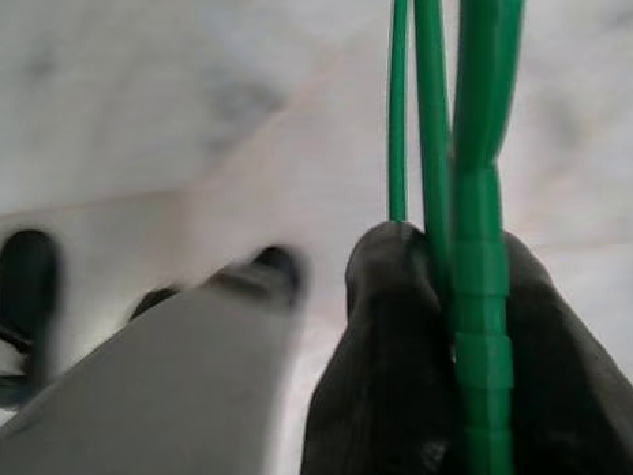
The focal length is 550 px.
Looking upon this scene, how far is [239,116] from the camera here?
61.2 cm

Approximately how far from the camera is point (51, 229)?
62.8 cm

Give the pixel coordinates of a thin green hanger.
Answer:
[484, 103]

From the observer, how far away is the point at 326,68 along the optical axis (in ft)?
1.982

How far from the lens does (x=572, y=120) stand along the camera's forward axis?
1.953 ft

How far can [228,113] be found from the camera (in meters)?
0.612

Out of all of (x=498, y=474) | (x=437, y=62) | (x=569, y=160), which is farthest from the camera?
(x=569, y=160)

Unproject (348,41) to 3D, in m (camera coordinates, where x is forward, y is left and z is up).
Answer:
(0.601, -0.036, 0.211)

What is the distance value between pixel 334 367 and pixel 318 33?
0.587 meters

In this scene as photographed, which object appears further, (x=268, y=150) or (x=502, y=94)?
(x=268, y=150)

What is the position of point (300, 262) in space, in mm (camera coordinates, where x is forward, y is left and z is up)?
(614, 16, -29)

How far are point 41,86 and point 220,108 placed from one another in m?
0.201

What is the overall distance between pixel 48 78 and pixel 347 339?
0.665 metres

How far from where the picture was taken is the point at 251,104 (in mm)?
610

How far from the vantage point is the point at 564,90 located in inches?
23.40

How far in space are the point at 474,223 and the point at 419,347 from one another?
0.050ft

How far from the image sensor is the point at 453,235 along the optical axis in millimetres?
62

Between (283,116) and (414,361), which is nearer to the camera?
(414,361)
